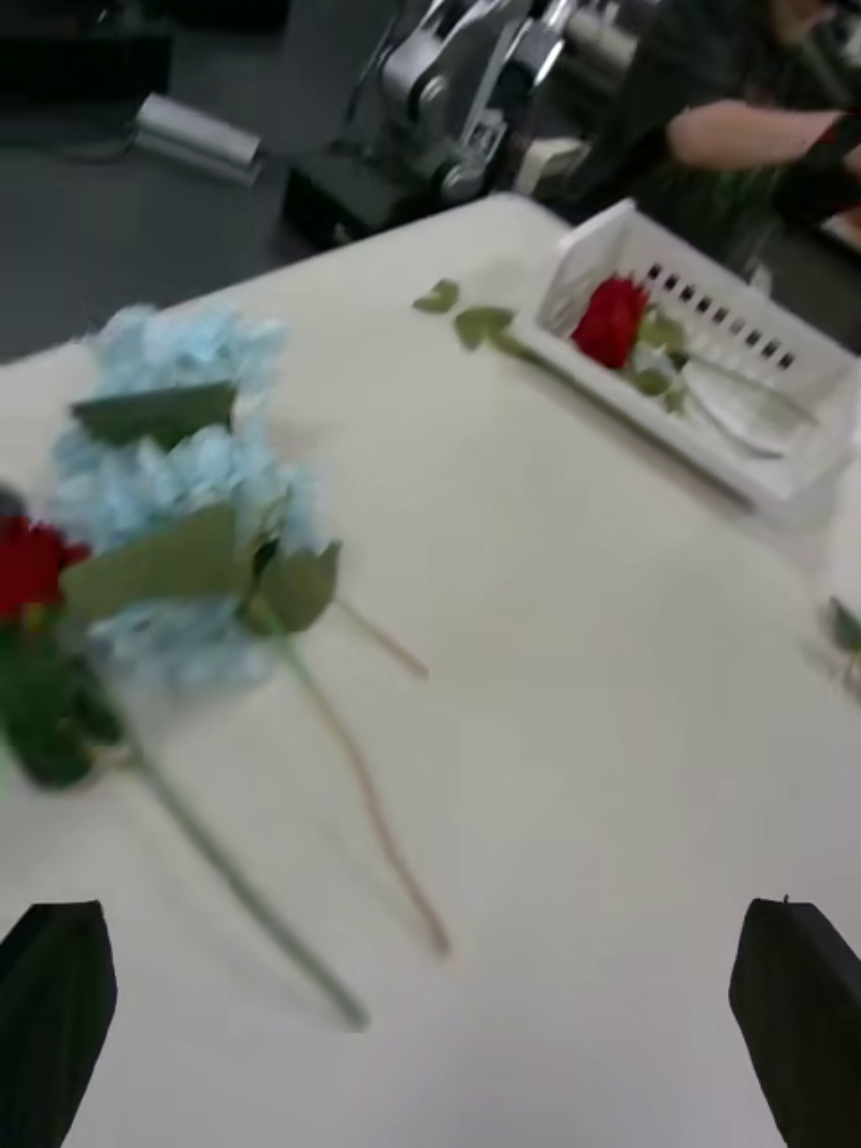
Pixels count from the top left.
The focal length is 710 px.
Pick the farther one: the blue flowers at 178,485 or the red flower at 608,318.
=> The red flower
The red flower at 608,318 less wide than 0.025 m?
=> No
